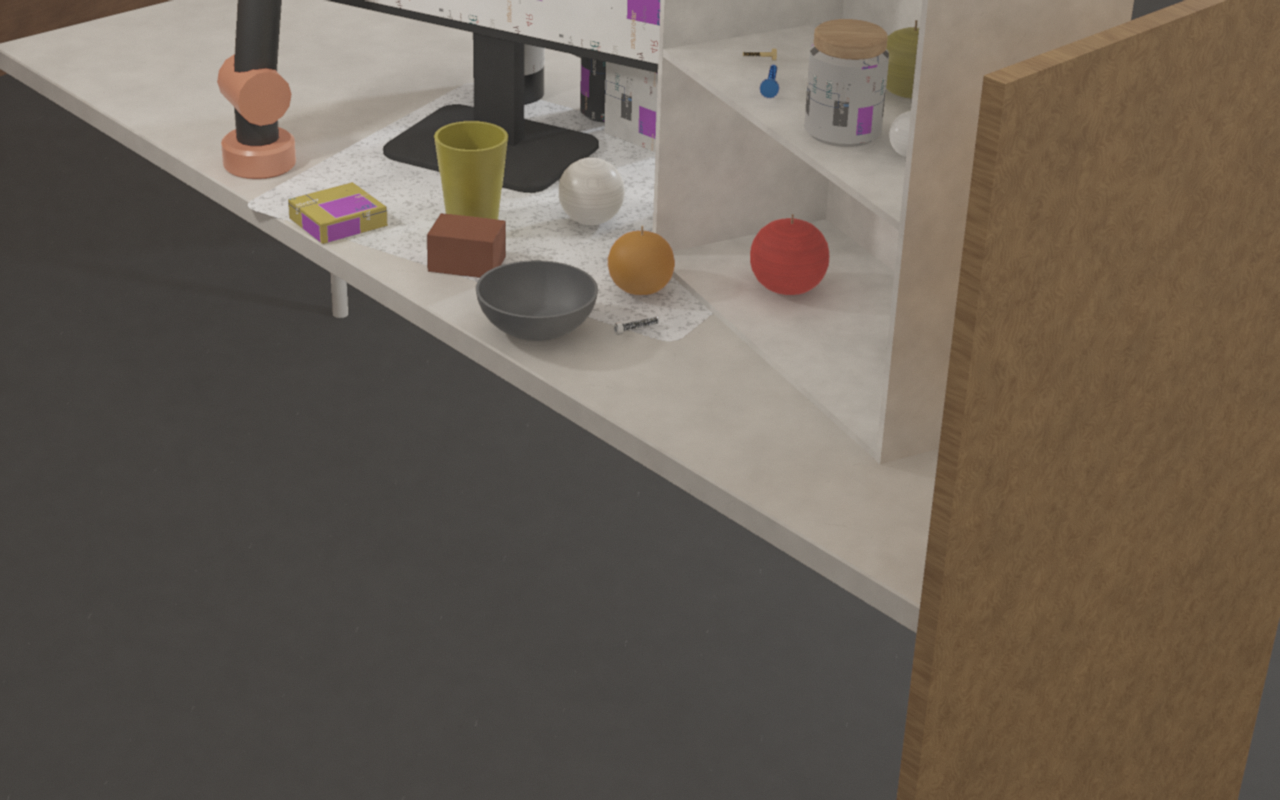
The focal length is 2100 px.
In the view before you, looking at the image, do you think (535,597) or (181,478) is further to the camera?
(181,478)

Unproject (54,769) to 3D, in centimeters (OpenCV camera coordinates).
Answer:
(-77.9, 49.1, 279.9)

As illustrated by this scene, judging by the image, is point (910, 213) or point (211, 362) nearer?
point (910, 213)

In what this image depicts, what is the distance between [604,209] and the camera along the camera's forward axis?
230.4 centimetres

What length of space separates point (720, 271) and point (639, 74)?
35.9 cm

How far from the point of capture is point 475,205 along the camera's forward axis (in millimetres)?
2281

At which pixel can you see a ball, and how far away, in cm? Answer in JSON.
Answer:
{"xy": [591, 191], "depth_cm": 229.3}

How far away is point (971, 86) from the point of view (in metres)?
1.770

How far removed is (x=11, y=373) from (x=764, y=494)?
2163 mm

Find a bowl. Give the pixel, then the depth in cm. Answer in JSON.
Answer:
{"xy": [536, 298], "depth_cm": 216.8}

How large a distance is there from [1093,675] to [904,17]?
68.2 cm

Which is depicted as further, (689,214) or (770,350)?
(689,214)

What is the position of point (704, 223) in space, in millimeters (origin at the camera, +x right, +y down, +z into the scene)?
(70, -191, 2277)

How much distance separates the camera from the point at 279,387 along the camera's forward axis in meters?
3.661

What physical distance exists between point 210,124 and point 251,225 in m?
1.667

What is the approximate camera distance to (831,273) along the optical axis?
7.354ft

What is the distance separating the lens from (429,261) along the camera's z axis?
2.228 metres

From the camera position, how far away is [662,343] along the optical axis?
2.118 meters

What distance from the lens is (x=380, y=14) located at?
9.454 feet
